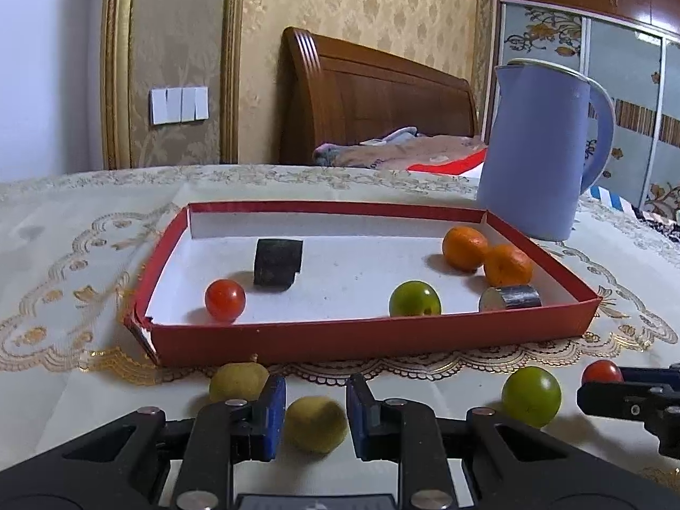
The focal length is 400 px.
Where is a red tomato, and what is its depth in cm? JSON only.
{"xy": [225, 297], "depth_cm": 24.3}
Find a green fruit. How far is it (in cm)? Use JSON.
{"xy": [530, 391], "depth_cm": 17.6}
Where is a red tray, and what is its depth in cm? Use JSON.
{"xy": [361, 249], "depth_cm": 36.5}
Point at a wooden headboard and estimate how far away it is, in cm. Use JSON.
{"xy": [352, 93], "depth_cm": 135.4}
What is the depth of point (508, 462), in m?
0.067
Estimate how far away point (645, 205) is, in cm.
250.2
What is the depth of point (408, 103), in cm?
168.6
